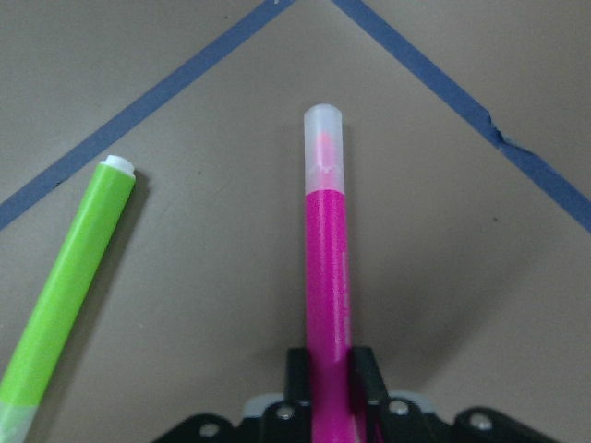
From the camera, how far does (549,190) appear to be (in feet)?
0.546

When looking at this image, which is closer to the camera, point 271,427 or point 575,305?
point 271,427

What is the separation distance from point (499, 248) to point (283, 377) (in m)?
0.094

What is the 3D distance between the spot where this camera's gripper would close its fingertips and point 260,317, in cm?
3.4

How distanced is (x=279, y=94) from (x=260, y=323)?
0.316 feet

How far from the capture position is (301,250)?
16.8 centimetres

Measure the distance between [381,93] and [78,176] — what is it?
134 mm

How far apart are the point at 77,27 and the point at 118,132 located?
0.201ft

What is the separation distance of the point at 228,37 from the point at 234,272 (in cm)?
10.7

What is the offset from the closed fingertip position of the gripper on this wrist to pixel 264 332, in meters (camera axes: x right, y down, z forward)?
(-0.024, -0.016, 0.001)

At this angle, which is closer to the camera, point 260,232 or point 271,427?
point 271,427

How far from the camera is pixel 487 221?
0.165 m

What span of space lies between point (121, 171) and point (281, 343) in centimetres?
9.2

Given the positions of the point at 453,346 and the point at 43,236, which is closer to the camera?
the point at 453,346

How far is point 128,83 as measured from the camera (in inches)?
7.55

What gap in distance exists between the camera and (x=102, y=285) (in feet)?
0.557

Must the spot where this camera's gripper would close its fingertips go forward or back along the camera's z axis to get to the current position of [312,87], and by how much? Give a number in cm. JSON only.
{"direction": "forward", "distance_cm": 2.4}

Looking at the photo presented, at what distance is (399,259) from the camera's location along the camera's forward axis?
164 millimetres

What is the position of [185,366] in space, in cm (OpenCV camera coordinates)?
(-4.2, 5.4, 16.1)

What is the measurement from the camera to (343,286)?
152 millimetres

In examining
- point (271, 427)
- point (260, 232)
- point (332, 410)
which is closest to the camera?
point (271, 427)

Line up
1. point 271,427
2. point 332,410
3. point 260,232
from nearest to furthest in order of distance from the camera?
point 271,427
point 332,410
point 260,232

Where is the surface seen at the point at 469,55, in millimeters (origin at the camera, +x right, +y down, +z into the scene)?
(74, -71, 182)

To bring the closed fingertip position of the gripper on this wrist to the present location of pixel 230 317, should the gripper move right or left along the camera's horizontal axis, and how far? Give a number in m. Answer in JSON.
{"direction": "left", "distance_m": 0.038}

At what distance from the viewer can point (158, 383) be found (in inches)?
6.29

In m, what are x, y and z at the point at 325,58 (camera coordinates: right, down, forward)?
(0.013, -0.072, 0.187)

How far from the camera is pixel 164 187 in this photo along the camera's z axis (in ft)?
0.585
